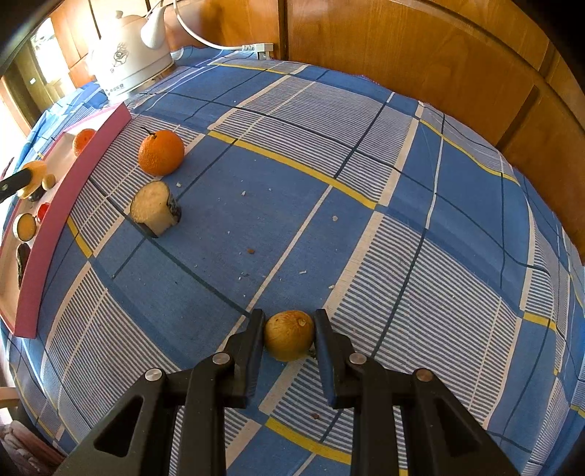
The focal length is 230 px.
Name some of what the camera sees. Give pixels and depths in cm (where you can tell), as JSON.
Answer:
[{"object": "cloth", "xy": [365, 238], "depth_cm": 14.2}, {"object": "small yellow-brown round fruit", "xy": [288, 335], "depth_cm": 10.3}, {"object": "pink tray wall", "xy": [55, 219]}]

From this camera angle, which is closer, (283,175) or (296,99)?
(283,175)

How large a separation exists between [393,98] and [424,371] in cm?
29.4

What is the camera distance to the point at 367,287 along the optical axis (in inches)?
5.12

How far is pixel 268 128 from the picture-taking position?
184 millimetres

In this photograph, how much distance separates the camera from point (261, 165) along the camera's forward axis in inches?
6.56

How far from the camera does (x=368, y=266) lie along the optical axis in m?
0.135

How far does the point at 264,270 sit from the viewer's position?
0.443 ft

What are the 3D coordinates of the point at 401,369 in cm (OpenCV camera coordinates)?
(6.8, 6.9, 11.0)

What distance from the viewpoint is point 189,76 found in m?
0.249

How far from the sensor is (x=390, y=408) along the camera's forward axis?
5.1cm

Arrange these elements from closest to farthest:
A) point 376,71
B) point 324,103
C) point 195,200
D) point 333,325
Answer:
point 333,325 → point 195,200 → point 324,103 → point 376,71

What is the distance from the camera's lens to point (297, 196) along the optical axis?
15.5 cm

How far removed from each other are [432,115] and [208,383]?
335mm

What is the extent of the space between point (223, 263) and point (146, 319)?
6.5cm

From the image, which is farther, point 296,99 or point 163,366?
point 296,99

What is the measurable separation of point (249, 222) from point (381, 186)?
0.342 feet

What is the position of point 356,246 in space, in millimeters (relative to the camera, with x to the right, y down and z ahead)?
(44, -6, 140)
